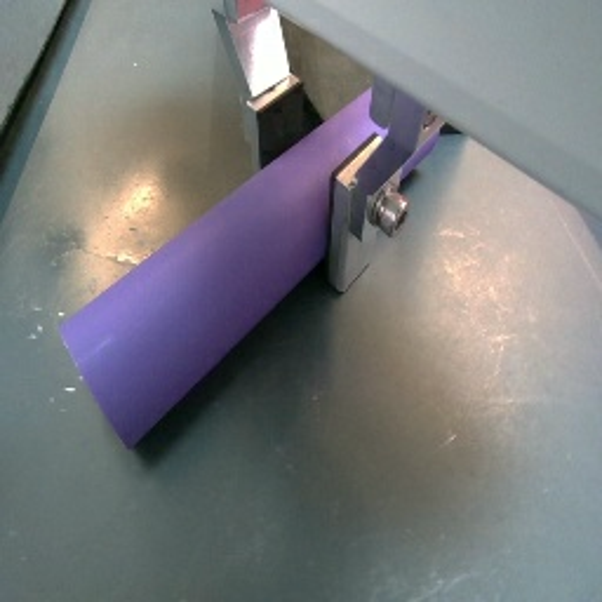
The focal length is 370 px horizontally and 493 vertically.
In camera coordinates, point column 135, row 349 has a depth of 107 mm.
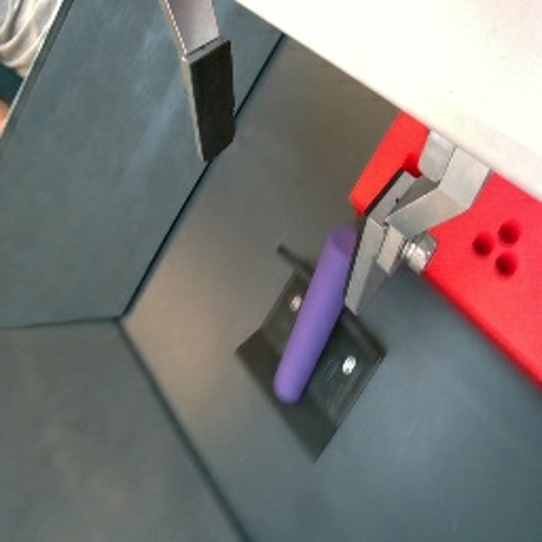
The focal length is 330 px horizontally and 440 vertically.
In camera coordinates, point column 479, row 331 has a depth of 308 mm.
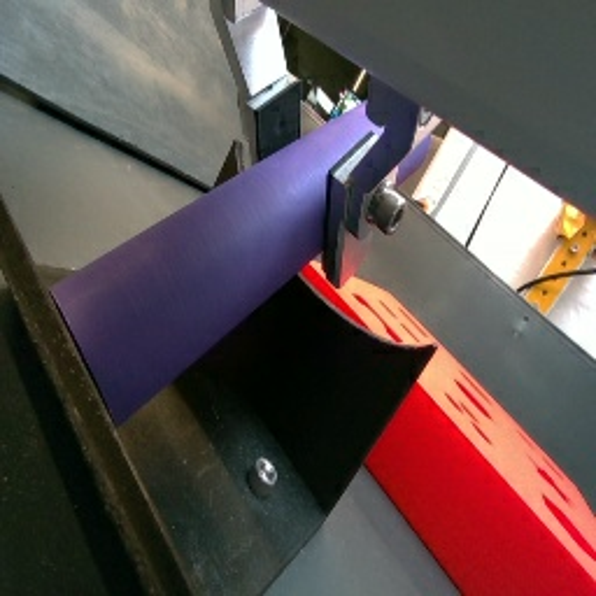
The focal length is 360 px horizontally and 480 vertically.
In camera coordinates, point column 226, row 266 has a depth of 102 mm.
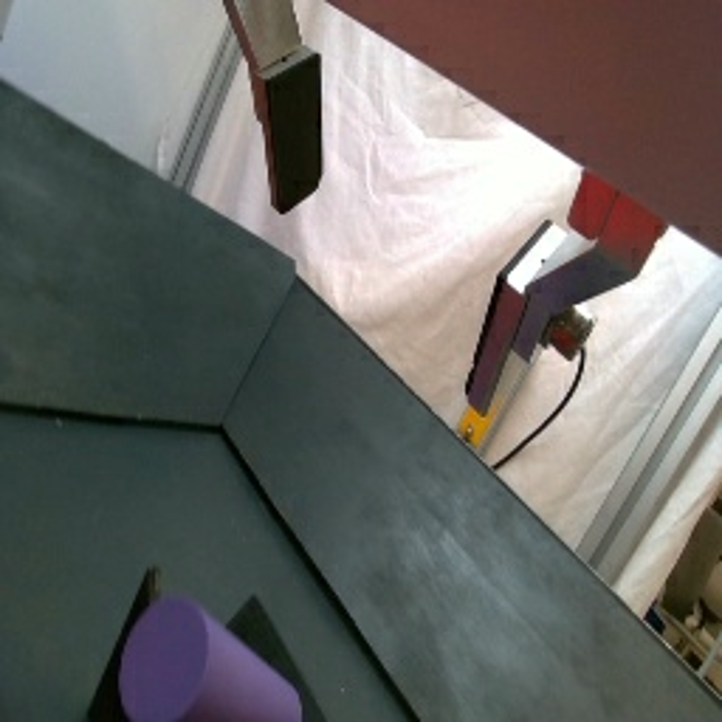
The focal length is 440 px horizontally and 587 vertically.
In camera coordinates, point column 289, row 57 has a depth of 136 mm.
